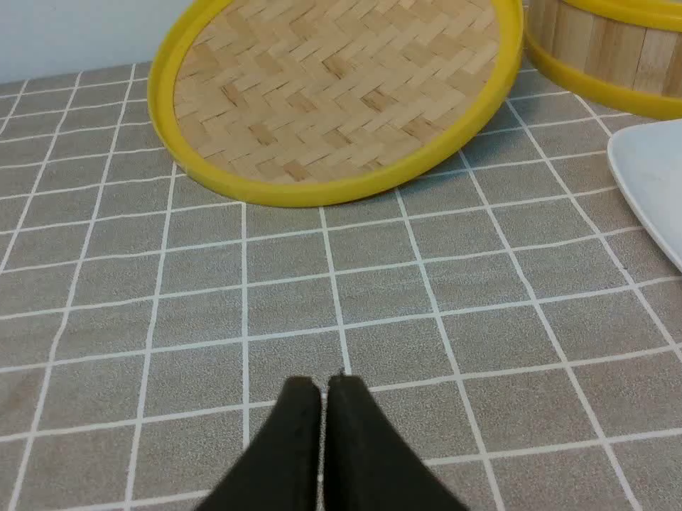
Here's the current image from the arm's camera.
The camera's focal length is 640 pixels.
<question>What's the distance to point (303, 117) from the camera position in mm? Just the number.</question>
<answer>448</answer>
<question>distance from camera to point (433, 306) in mm? Just the number.</question>
<answer>320</answer>
<question>Give the depth of point (160, 184) relative to the camera. Use mm. Just the number.</question>
<answer>418</answer>
